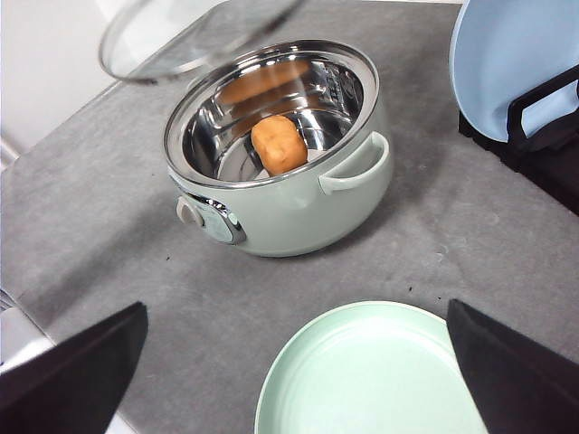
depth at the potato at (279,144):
17.8 in
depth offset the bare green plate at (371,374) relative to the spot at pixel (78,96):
-45.6 in
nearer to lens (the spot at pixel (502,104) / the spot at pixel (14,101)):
The spot at pixel (502,104)
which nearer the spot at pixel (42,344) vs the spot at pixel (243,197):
The spot at pixel (243,197)
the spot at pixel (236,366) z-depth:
16.0 in
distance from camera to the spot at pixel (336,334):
15.3 in
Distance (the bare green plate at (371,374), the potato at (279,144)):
9.9 in
